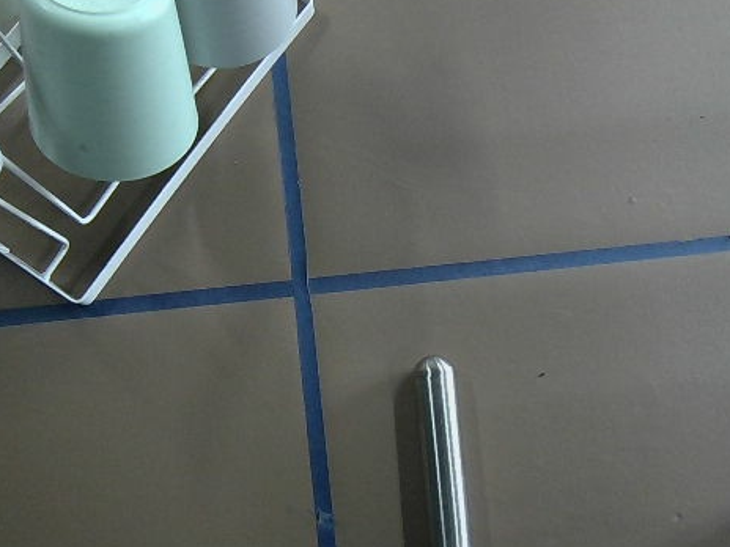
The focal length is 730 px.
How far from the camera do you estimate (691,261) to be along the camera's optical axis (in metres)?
0.438

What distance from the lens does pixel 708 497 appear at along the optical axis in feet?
1.366

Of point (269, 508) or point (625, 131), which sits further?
point (625, 131)

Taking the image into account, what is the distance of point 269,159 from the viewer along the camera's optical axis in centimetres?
44.2

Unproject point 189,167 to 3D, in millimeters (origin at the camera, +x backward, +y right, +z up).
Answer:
(-439, -103, 62)

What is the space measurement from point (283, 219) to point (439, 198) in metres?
0.094

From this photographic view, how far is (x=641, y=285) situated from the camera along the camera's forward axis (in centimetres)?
43.5

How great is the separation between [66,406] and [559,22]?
0.373 metres

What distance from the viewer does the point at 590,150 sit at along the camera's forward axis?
44.7 cm

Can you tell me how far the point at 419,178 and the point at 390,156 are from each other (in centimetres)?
2.2

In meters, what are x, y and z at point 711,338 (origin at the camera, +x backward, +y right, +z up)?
(-0.431, 0.209, -0.039)

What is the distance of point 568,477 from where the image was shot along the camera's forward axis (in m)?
0.417

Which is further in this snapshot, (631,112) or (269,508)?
(631,112)

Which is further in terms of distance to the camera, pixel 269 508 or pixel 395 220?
pixel 395 220

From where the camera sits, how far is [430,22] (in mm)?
457

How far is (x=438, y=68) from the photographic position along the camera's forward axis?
0.453m

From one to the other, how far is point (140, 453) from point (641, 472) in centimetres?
28.8

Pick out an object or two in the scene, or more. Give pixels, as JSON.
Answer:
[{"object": "wire cup rack", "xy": [131, 194]}]
